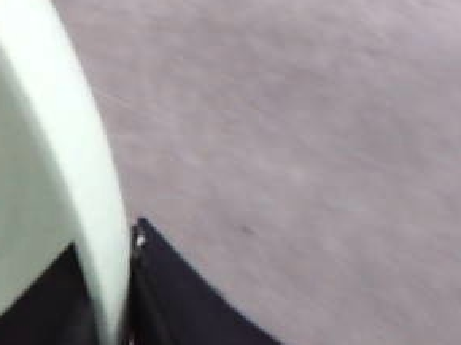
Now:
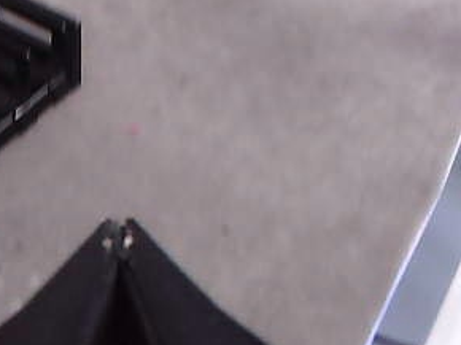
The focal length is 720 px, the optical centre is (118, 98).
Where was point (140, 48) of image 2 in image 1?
[175, 172]
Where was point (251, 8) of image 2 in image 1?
[317, 90]
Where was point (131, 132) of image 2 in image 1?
hidden
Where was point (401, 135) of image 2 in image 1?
out of view
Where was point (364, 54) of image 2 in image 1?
out of view
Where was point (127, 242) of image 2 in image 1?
on the gripper
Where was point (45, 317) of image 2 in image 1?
on the gripper
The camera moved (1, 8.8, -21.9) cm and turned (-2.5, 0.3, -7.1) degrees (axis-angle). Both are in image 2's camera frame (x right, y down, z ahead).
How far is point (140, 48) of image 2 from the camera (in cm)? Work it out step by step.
Same point in image 1: (175, 172)
Lens distortion: small
Without the rotation = (175, 172) rotated by (2.5, -0.3, 7.1) degrees = (163, 147)
Disparity in y = 147 - 48 = 99 px
Pixels from centre = 147 - 98 = 49 px
Depth = (focal length · move down - pixels from centre · move ahead) / disparity = (720 · 8.8 - 49 · (-21.9)) / 99 = (6336 - (-1073.1)) / 99 = 7409.1 / 99 = 74.8 cm
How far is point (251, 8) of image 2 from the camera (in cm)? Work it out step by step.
Same point in image 1: (317, 90)
Lens distortion: small
Without the rotation = (317, 90) rotated by (2.5, -0.3, 7.1) degrees = (314, 83)
Disparity in y = 83 - 8 = 75 px
Pixels from centre = 83 - 98 = -15 px
Depth = (focal length · move down - pixels from centre · move ahead) / disparity = (720 · 8.8 - (-15) · (-21.9)) / 75 = (6336 - 328.5) / 75 = 6007.5 / 75 = 80.1 cm
